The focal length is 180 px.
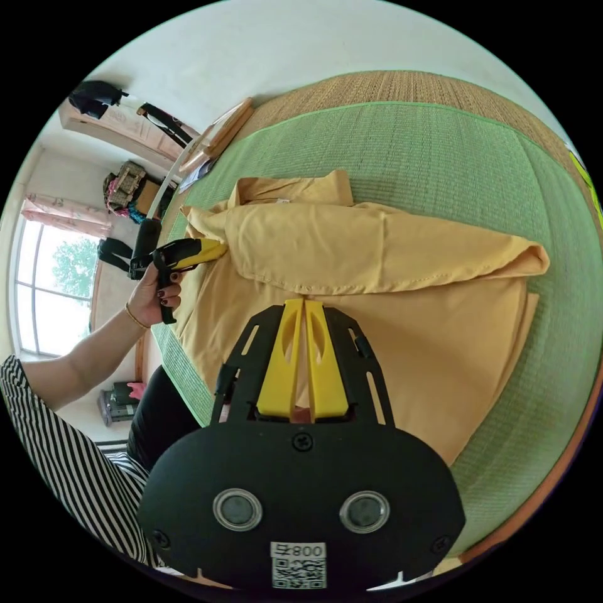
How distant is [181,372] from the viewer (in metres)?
0.355

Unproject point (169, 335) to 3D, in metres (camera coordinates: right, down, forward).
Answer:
(-0.393, 0.086, 0.419)

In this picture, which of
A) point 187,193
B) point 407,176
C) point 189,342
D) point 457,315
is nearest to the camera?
point 457,315

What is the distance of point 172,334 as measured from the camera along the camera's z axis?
410 mm

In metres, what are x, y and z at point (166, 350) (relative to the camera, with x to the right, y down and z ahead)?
(-0.402, 0.129, 0.412)

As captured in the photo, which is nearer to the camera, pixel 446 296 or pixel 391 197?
pixel 446 296

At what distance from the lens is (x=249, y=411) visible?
0.057 metres

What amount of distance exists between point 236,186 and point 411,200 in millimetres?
303

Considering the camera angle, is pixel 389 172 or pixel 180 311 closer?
pixel 389 172

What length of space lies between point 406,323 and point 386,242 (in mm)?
82

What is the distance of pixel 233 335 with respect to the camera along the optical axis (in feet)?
0.908

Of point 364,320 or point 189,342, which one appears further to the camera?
point 189,342

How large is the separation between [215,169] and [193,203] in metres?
0.156

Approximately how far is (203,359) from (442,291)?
15.80 inches

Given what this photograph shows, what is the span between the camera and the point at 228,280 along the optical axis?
1.012 feet

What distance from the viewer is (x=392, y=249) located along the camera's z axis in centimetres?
15.6

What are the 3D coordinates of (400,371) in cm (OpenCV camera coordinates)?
(9.7, 6.6, 15.3)

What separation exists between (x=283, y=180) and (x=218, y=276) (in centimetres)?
22.5

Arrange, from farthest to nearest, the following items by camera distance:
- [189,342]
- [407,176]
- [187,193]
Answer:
1. [187,193]
2. [189,342]
3. [407,176]

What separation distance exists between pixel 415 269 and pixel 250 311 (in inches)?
8.94

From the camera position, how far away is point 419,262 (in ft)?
0.480

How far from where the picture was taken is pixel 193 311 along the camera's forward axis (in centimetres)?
36.4

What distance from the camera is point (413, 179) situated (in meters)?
0.167
